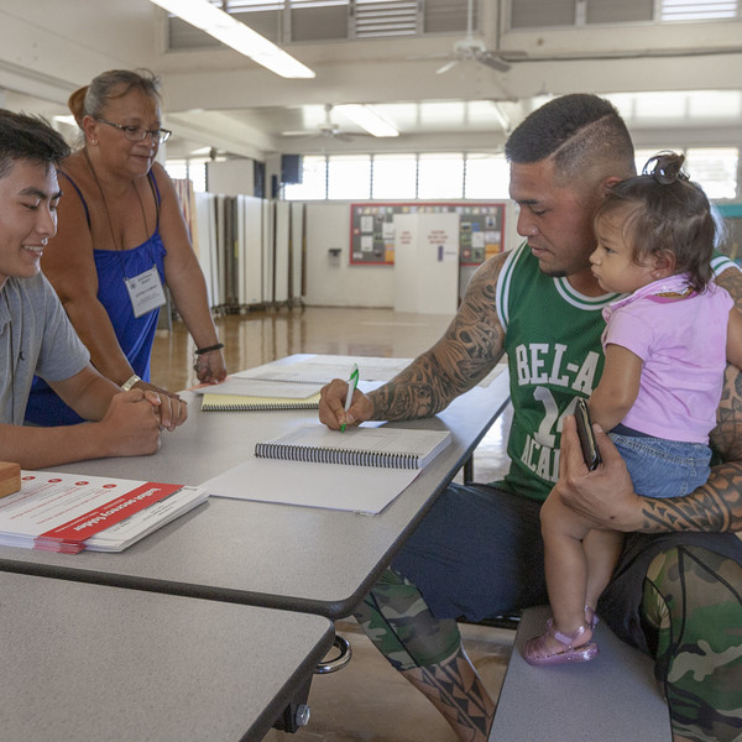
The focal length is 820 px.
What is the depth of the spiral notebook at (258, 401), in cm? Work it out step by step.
Opposite edges: (197, 391), (320, 391)
Physical span ≈ 31.1 cm
Span in pixels = 320 - 197 = 123 px
Depth = focal length · physical span / span in pixels = 820 · 31.1 / 123 = 207.3 cm
